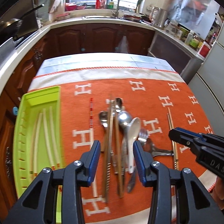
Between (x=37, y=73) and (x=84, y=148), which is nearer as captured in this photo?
(x=84, y=148)

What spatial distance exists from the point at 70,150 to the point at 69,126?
0.056m

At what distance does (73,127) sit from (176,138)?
0.209m

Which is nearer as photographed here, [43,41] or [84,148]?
[84,148]

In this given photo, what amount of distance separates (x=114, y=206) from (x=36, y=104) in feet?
1.048

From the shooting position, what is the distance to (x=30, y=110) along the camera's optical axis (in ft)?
0.769

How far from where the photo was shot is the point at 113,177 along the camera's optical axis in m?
0.182

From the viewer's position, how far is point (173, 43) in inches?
27.06

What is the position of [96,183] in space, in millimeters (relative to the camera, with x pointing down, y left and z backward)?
(139, 31, -171)

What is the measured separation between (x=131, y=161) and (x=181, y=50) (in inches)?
36.31

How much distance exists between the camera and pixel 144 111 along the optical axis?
28.1 centimetres

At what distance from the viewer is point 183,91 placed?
14.61 inches

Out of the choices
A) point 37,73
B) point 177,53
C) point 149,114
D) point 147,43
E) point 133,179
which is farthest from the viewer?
point 147,43

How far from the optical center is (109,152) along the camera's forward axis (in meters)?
0.199

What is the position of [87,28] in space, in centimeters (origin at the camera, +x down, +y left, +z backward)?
(-78.7, 23.0, -74.8)

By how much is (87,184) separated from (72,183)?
0.014m

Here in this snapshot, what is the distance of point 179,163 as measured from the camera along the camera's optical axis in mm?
206

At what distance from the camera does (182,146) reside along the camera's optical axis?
9.16 inches

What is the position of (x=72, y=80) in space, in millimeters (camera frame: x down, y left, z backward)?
(-103, 127, -317)

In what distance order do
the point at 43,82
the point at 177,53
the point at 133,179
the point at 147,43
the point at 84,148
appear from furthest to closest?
the point at 147,43, the point at 177,53, the point at 43,82, the point at 84,148, the point at 133,179

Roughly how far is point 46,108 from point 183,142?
0.306 m

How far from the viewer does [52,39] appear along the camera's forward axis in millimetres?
719

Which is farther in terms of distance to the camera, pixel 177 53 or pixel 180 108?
pixel 177 53
